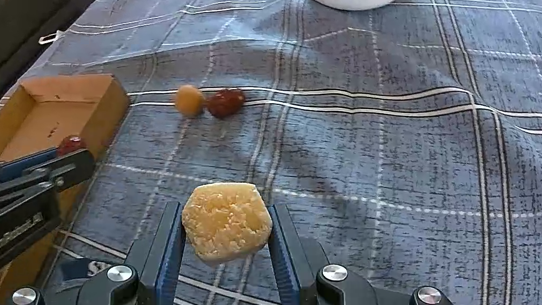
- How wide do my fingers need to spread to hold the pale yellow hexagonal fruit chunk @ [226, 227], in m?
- 0.028 meters.
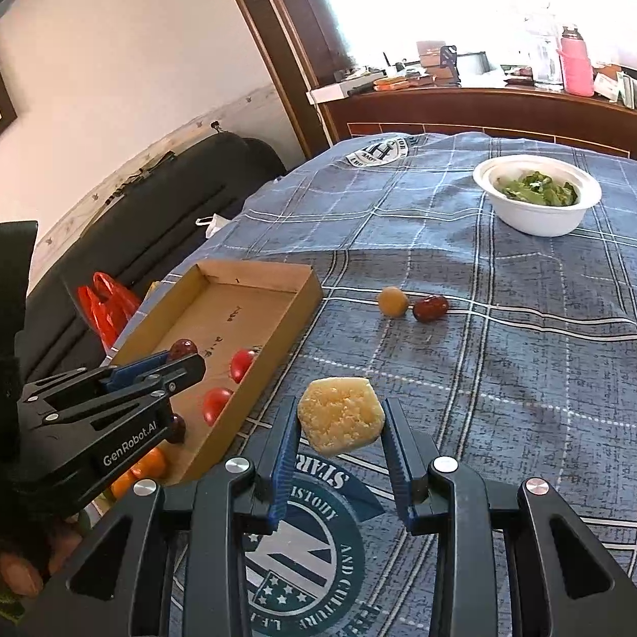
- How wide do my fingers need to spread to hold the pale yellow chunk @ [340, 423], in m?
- 0.028 meters.
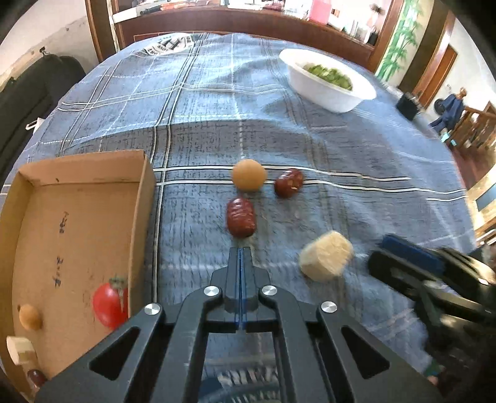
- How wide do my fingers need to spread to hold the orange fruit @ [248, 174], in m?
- 0.027 meters.
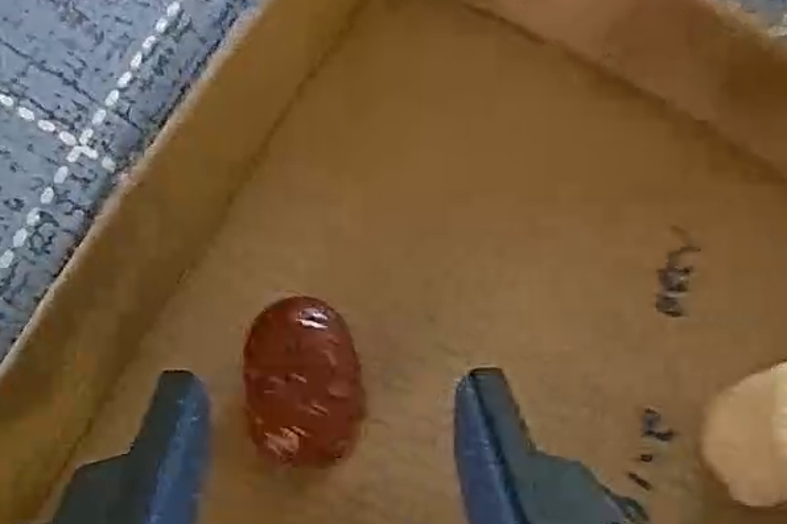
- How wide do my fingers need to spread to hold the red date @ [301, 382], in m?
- 0.022 meters.
